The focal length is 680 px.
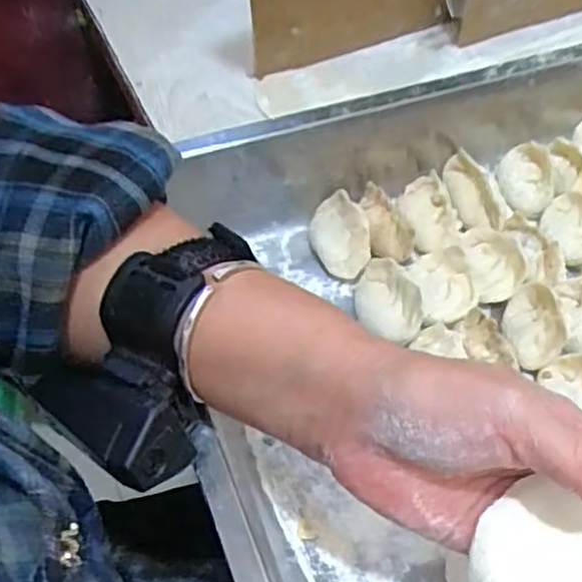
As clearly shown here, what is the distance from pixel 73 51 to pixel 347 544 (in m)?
0.560

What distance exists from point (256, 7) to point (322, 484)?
358mm

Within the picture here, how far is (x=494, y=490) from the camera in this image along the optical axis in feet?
0.797

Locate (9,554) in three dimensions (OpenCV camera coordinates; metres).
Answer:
(-0.089, 0.084, 0.220)

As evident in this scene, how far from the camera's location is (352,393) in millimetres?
235

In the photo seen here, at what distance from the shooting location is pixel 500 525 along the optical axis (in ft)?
0.761

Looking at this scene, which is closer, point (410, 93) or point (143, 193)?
point (143, 193)

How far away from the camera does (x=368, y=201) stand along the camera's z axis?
0.457 meters

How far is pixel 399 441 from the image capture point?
223 mm

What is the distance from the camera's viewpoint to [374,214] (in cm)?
44.8

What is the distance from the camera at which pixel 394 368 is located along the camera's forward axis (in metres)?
0.228

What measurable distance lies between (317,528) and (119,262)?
16.1 cm

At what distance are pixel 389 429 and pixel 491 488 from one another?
5.4 cm

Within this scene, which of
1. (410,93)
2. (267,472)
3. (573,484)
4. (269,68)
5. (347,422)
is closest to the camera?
(573,484)

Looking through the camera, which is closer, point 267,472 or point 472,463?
point 472,463

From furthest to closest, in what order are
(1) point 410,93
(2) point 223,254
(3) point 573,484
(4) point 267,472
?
(1) point 410,93 → (4) point 267,472 → (2) point 223,254 → (3) point 573,484

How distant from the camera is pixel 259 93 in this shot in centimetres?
57.5

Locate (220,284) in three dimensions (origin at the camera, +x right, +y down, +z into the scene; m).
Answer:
(-0.027, -0.001, 0.278)

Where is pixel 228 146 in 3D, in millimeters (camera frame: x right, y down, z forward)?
(-34, -82, 428)

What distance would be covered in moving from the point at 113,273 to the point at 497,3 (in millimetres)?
422

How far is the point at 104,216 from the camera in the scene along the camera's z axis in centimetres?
29.1

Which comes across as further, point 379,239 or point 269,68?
point 269,68

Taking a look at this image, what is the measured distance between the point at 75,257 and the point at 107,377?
0.049 metres
